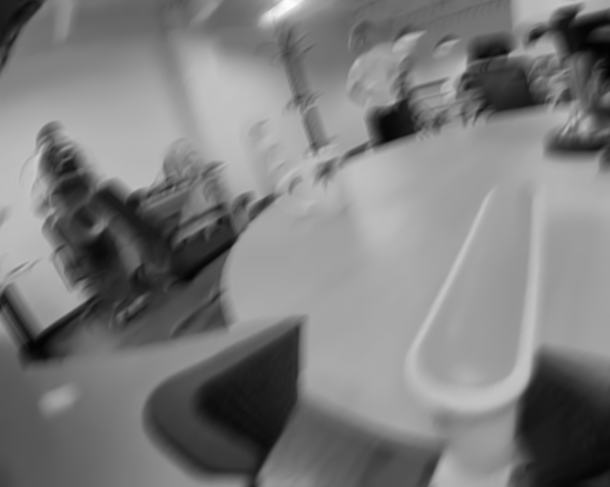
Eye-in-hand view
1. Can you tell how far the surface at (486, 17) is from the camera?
approx. 309.8 cm
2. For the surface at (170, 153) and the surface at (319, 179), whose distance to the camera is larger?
the surface at (170, 153)
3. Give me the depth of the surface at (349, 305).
approx. 22.4 cm
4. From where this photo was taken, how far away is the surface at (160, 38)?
approx. 306.7 cm
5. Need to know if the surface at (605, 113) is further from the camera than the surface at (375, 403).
yes
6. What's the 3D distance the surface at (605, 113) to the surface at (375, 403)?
approx. 64.2 cm
